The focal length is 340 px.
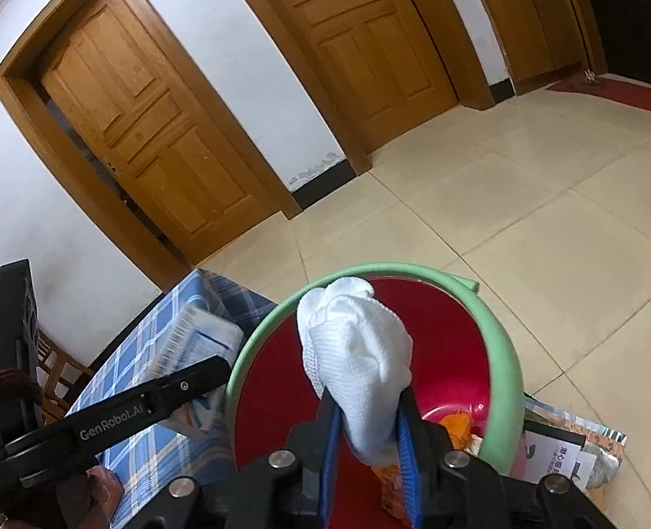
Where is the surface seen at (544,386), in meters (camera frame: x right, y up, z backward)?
(0.467, -0.250, -0.569)

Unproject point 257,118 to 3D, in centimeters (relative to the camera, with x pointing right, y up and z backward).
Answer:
(-35.7, 74.3, -155.8)

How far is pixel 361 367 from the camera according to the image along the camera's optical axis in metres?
0.088

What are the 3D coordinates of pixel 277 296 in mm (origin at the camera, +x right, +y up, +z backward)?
(-200, -130, -1391)

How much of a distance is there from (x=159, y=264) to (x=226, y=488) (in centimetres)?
209.4

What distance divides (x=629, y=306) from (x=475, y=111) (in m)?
1.595

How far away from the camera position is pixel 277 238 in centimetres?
178.2

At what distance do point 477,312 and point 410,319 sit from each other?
118 mm

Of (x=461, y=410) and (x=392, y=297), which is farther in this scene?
(x=461, y=410)

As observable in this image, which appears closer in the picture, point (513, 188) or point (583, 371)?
point (583, 371)

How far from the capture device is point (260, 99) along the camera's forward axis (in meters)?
1.509

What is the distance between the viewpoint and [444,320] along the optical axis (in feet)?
0.892

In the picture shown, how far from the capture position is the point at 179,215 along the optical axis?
2.027 m

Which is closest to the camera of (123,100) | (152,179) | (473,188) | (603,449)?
(603,449)

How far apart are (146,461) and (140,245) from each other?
187.2cm

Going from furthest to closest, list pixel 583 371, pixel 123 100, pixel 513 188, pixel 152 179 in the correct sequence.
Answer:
pixel 152 179, pixel 123 100, pixel 513 188, pixel 583 371

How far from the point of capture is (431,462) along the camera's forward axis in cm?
7.0

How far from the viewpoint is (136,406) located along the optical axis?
12.1 centimetres

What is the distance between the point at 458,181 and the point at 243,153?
1055 mm

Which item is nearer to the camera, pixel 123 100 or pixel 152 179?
pixel 123 100

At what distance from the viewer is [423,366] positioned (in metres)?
0.366

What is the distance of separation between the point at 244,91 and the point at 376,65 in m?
0.800

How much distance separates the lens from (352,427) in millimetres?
90
